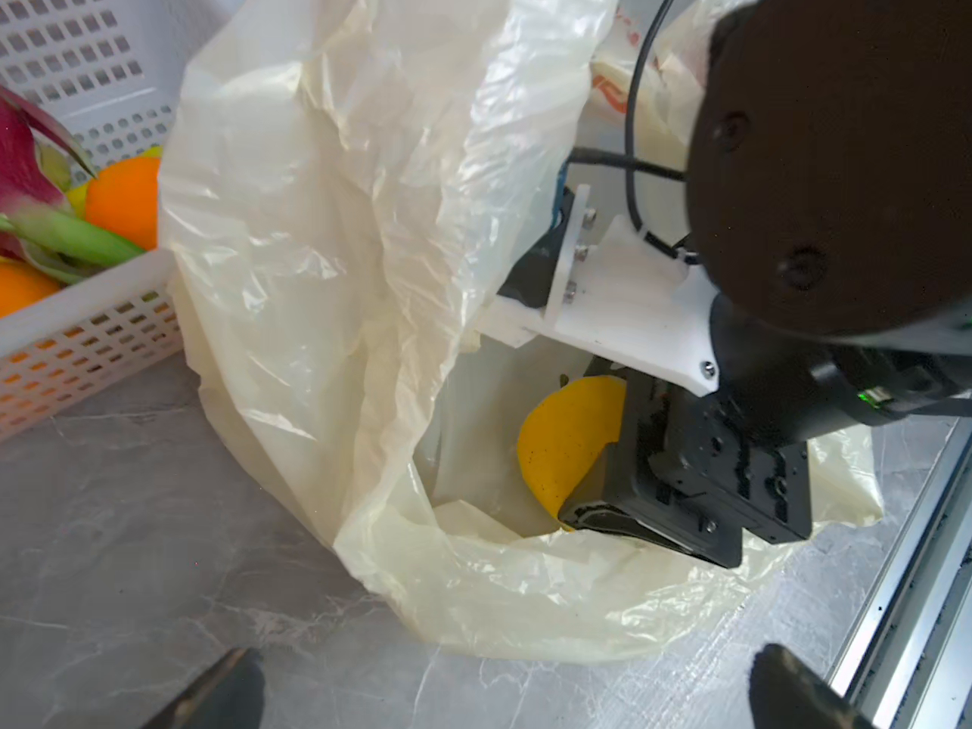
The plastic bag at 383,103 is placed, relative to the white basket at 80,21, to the right in this shot.
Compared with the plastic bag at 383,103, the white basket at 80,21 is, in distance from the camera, farther.
